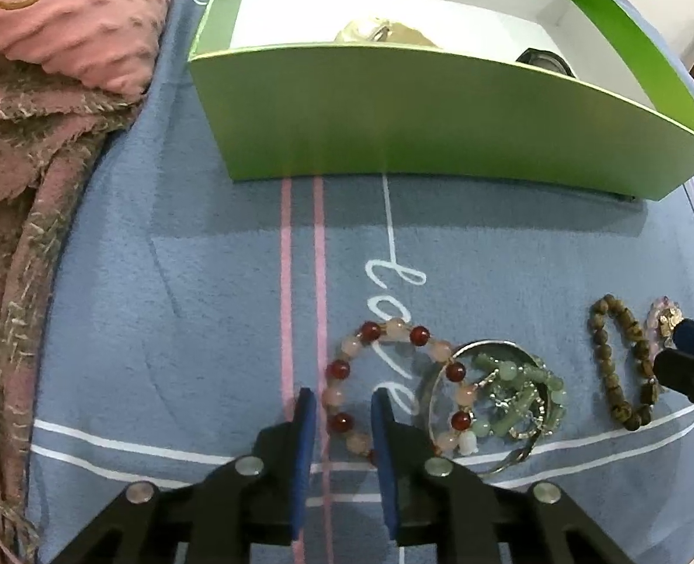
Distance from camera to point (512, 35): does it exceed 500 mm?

No

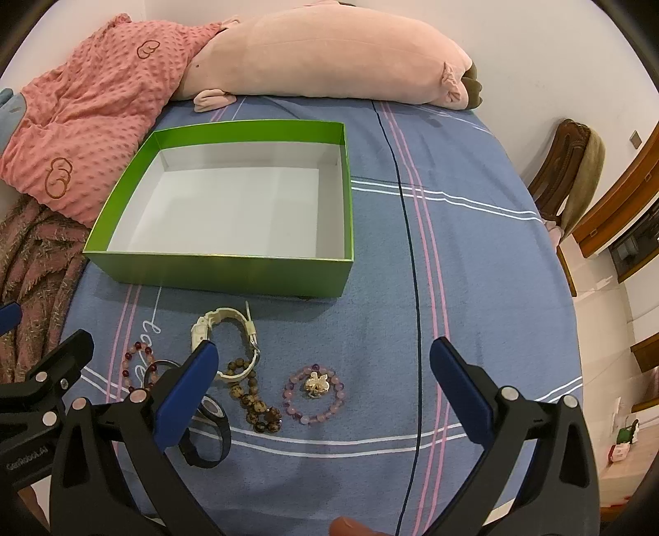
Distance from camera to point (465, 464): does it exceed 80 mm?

Yes

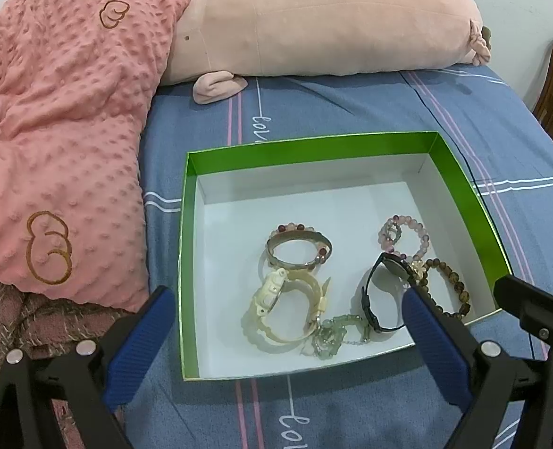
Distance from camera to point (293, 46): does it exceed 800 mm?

No

